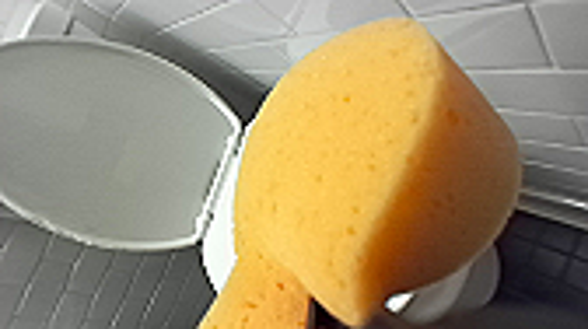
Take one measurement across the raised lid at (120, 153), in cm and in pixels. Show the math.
True span: about 37.2 cm
Edge pixels: (120, 47), (120, 246)
Apparent span = 246 - 47 = 199 px
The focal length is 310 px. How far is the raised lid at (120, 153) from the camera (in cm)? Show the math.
Distance from the camera = focal length * true span / apparent span = 310 * 37.2 / 199 = 57.9 cm
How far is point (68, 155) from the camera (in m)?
0.547
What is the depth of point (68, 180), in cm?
55.3
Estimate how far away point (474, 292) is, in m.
0.567
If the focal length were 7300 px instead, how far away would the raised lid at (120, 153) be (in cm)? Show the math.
Distance from the camera = focal length * true span / apparent span = 7300 * 37.2 / 199 = 1364.6 cm
